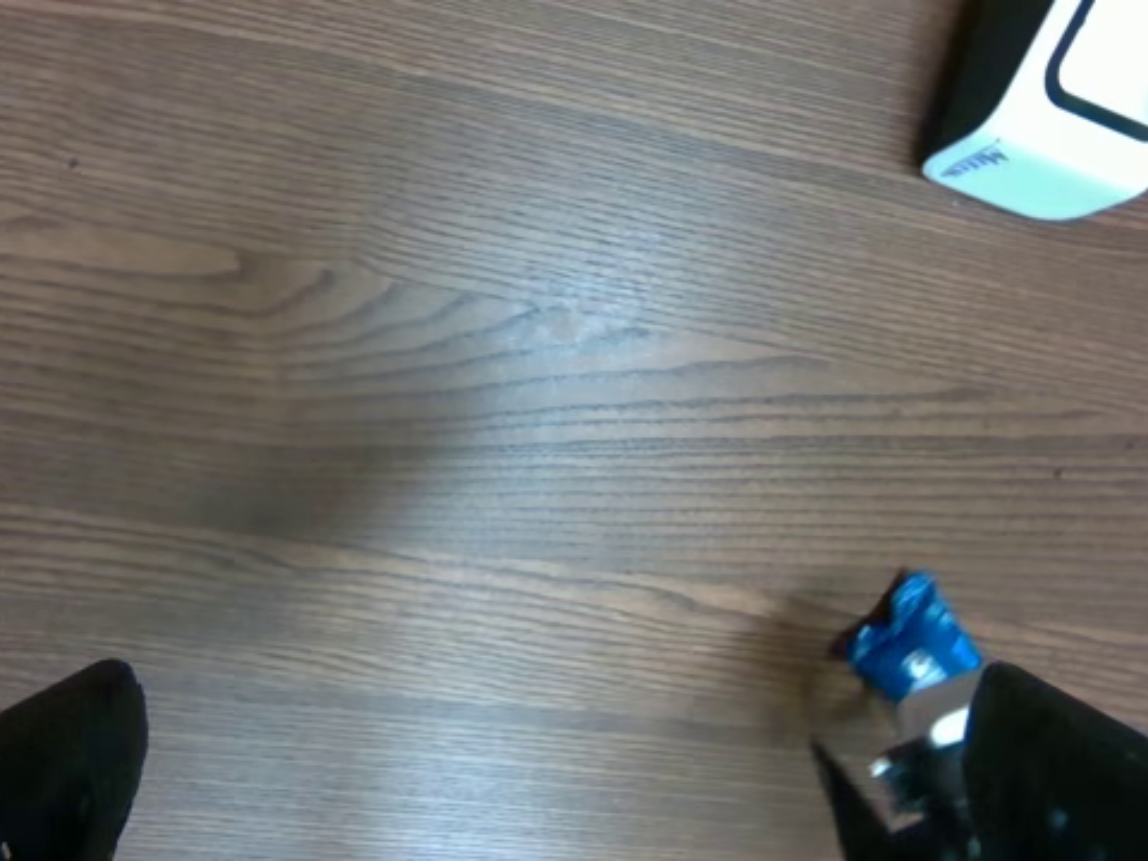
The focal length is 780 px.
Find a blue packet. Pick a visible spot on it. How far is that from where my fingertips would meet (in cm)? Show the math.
Where the fingertips would meet: pixel (538, 708), depth ≈ 9.5 cm
Blue packet: pixel (910, 649), depth ≈ 39.6 cm
Ahead = object depth − fingertip depth = 39.6 − 9.5 = 30.1 cm
Right of the fingertips ≈ 18.8 cm
Down from the fingertips ≈ 7.7 cm
Distance = √(ahead² + right² + down²) = √(30.1² + 18.8² + 7.7²) = 36.3 cm
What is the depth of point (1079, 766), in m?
0.072
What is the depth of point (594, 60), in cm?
35.1
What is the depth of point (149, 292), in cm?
33.1
